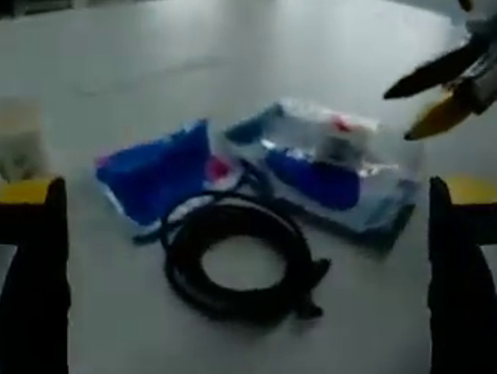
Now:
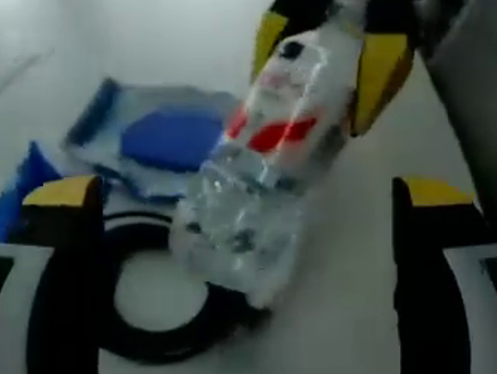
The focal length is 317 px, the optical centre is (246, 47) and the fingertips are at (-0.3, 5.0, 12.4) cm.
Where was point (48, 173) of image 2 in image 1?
[200, 147]
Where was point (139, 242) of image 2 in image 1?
[250, 228]
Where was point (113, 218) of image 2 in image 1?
[233, 197]
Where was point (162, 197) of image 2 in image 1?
[287, 202]
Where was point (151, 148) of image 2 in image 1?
[288, 165]
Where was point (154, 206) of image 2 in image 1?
[274, 203]
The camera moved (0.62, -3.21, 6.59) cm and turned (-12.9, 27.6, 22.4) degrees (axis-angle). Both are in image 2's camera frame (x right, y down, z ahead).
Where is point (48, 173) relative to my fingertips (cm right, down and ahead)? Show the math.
Same point in image 1: (200, 147)
Lens distortion: too large to triangulate
Estimated depth ≈ 20.6 cm
Right of the camera ≈ -16.1 cm
Down from the camera ≈ 10.3 cm
Offset = (right, down, depth) - fingertips = (-16.1, 10.3, 20.6) - (-0.3, 5.0, 12.4) = (-15.8, 5.3, 8.2) cm
Would closing now pinch that exact spot? no
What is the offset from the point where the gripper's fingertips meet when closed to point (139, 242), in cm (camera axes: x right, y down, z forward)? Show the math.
Same point in image 1: (250, 228)
Lens distortion: too large to triangulate
Estimated depth ≈ 17.8 cm
Right of the camera ≈ -7.3 cm
Down from the camera ≈ 13.3 cm
Offset = (right, down, depth) - fingertips = (-7.3, 13.3, 17.8) - (-0.3, 5.0, 12.4) = (-7.0, 8.3, 5.4) cm
Would closing now pinch that exact spot? no
